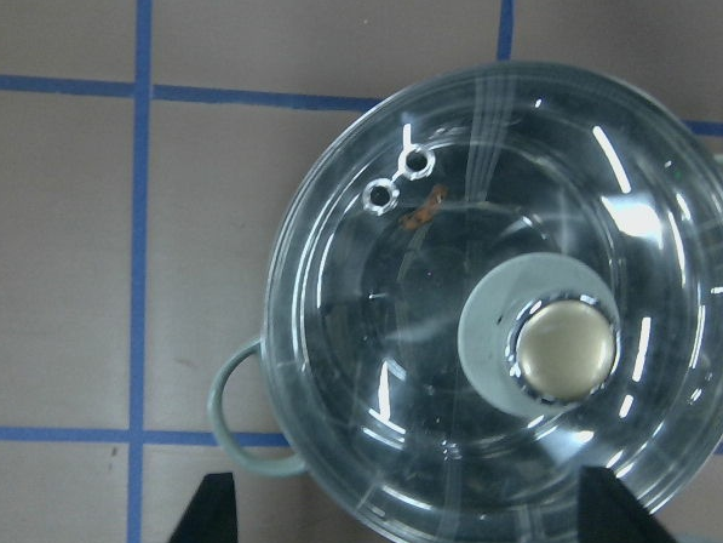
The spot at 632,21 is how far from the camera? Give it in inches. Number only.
15.4
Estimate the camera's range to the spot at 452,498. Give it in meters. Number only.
0.297
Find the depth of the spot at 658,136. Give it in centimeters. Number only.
27.2
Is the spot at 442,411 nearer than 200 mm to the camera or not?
No
